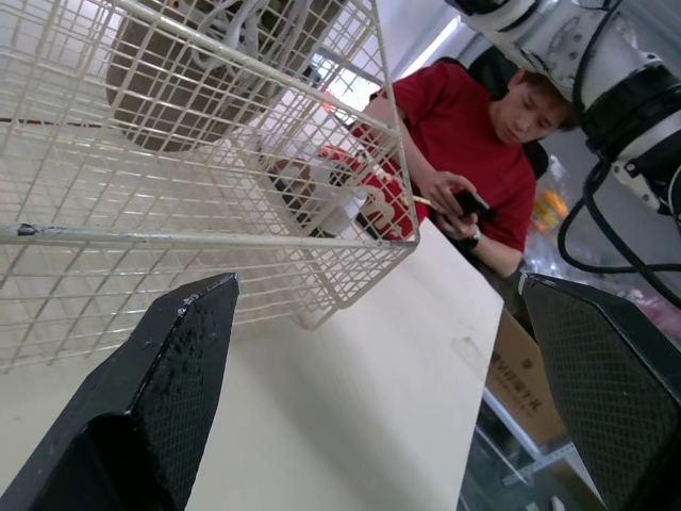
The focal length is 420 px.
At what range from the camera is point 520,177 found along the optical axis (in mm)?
1207

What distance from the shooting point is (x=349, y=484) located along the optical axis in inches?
9.39

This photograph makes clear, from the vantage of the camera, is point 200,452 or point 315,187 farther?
point 315,187

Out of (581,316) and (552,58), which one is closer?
(581,316)

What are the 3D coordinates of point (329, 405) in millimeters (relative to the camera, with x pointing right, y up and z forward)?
(-10, -97, 271)

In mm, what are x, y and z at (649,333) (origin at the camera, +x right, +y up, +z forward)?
(49, -13, 67)

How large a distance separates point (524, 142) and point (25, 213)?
1182 mm

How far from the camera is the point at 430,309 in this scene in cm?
48.4

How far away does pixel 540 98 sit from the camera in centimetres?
103.3

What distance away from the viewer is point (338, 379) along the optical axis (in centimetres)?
29.4

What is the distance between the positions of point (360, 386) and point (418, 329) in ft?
0.46

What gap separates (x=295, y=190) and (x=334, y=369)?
0.15m

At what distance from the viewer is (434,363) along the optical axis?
405 mm

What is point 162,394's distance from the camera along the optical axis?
0.06 meters

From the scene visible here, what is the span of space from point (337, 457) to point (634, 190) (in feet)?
0.88

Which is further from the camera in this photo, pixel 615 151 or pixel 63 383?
pixel 615 151

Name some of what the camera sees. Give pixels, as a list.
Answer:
- red shirt (468, 149)

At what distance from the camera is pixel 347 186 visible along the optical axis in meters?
0.32
